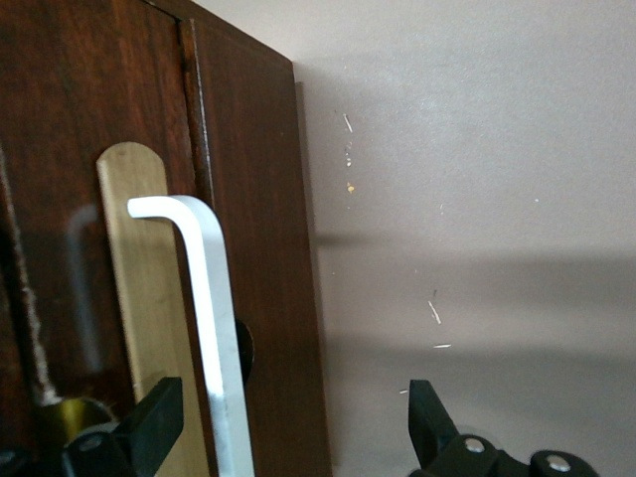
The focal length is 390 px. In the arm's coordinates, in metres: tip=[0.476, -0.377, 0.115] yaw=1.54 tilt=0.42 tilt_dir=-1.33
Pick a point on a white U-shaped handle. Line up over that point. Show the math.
White U-shaped handle: at (193, 218)
Spot straight below the gripper: (374, 298)
Offset right in the image ≈ -0.023 m
Offset up in the image ≈ 0.076 m
Image right, in the arm's axes = (cos(yaw), sin(yaw)) = (cos(1.54), sin(1.54)) = (0.031, 1.000)
Image up, in the arm's axes = (-sin(yaw), cos(yaw)) = (-1.000, 0.031)
Move = offset right × image right + offset up × image up = -0.023 × (0.031, 1.000) + 0.076 × (-1.000, 0.031) = (-0.077, -0.021) m
Goal = tip + move = (0.476, -0.377) + (-0.077, -0.021) = (0.399, -0.398) m
Length of the move = √((-0.077)² + (-0.021)²) = 0.080 m
Lined up already (within 0.02 m)? 0.080 ≥ 0.02, so no
